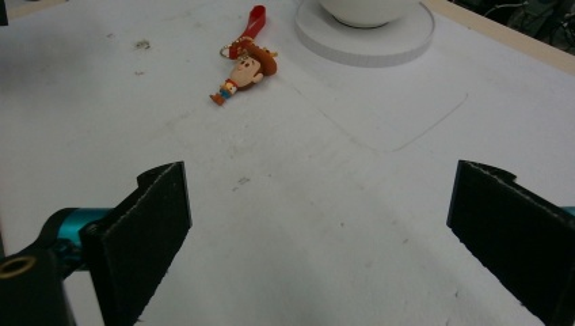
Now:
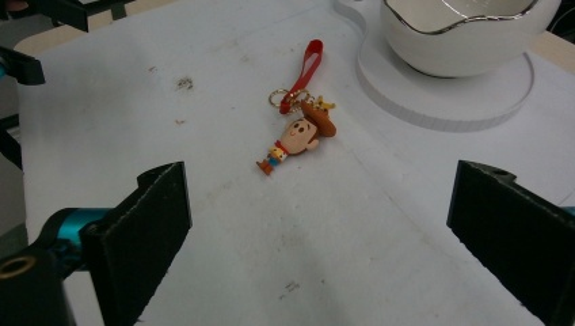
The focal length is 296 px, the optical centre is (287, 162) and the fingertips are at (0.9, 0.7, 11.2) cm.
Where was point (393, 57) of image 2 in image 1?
[325, 16]
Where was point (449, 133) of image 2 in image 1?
[372, 68]
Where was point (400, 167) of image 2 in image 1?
[333, 93]
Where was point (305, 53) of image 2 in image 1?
[250, 17]
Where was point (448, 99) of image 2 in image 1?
[370, 42]
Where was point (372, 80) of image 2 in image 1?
[308, 32]
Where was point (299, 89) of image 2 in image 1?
[244, 36]
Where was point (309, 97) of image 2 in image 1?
[254, 45]
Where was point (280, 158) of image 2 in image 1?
[230, 90]
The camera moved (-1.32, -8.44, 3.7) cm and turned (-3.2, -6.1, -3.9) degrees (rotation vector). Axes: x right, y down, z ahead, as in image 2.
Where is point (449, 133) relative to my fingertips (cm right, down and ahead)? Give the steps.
Match in image 1: (372, 68)
Lens distortion: small
Corrected for the turn = (372, 68) rotated by (3.2, 6.1, 3.9) degrees = (417, 53)
Disparity in y = 53 − 133 = -80 px
Pixels from centre = 53 − 162 = -109 px
Depth = (focal length × move down − pixels from centre × move ahead) ÷ disparity = (296 × (-8.44) − (-109) × 3.7) ÷ (-80) = (-2498.24 − (-403.3)) ÷ (-80) = -2094.94 ÷ (-80) = 26.2 cm
Right of the camera ≈ 14.5 cm
Down from the camera ≈ -2.6 cm
From the fingertips = (right, down, depth) − fingertips = (14.5, -2.6, 26.2) − (0.9, 0.7, 11.2) = (13.6, -3.3, 15.0) cm
Is that point where the fingertips would close? no
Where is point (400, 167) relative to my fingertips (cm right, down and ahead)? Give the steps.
Match in image 1: (333, 93)
Lens distortion: small
Corrected for the turn = (333, 93) rotated by (3.2, 6.1, 3.9) degrees = (372, 78)
Disparity in y = 78 − 167 = -89 px
Pixels from centre = 78 − 162 = -84 px
Depth = (focal length × move down − pixels from centre × move ahead) ÷ disparity = (296 × (-8.44) − (-84) × 3.7) ÷ (-89) = (-2498.24 − (-310.8)) ÷ (-89) = -2187.44 ÷ (-89) = 24.6 cm
Right of the camera = (x − centre x) × depth ÷ focal length = (400 − 287) × 24.6 ÷ 296 = 9.4 cm
Down from the camera = (y − centre y) × depth ÷ focal length = (167 − 162) × 24.6 ÷ 296 = 0.4 cm
From the fingertips = (right, down, depth) − fingertips = (9.4, 0.4, 24.6) − (0.9, 0.7, 11.2) = (8.5, -0.3, 13.4) cm
Is that point where the fingertips would close? no
